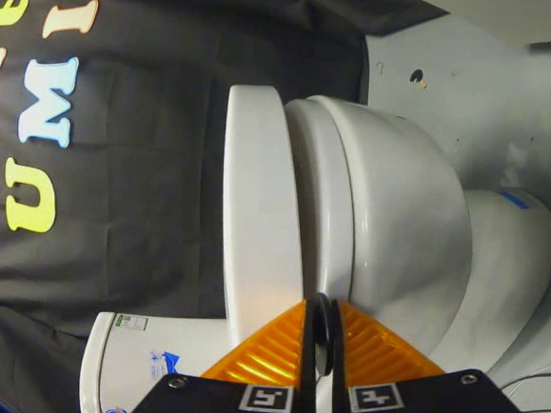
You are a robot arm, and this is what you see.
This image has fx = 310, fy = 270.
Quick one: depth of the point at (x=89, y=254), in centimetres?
Approximately 105.1 cm
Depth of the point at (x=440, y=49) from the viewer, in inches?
Approximately 23.3 in
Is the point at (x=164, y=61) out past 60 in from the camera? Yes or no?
No
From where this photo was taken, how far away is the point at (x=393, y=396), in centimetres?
Approximately 6.5 cm
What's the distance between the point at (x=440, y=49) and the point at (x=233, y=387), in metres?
Approximately 0.824 m
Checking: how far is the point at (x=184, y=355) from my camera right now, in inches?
Approximately 16.8 in
